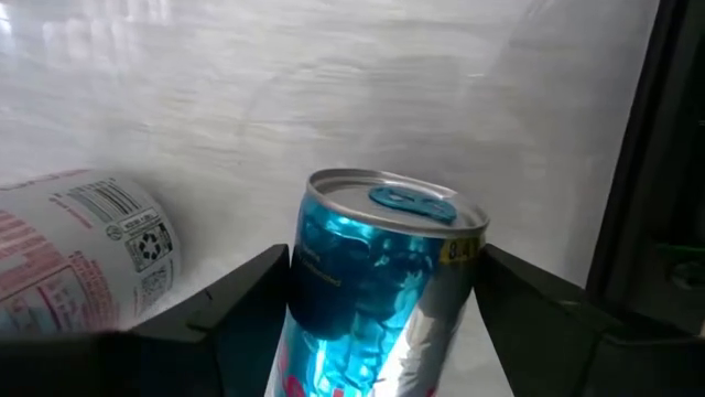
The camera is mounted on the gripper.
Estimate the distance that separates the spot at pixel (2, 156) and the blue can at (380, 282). About 6.7 inches.
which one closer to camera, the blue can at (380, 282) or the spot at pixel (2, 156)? The blue can at (380, 282).
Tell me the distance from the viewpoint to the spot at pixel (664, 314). About 4.2 inches.
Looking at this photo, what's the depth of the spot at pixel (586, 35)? About 4.1 inches.
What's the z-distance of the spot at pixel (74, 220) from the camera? About 4.3 inches.
